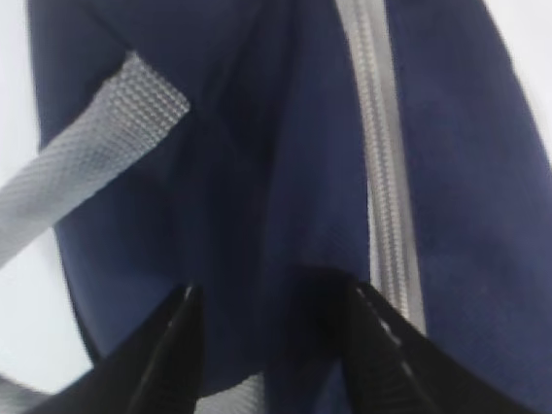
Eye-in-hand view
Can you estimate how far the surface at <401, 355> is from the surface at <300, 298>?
4.5 cm
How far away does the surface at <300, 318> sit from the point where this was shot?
12.7 cm
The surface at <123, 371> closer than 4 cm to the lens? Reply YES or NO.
NO
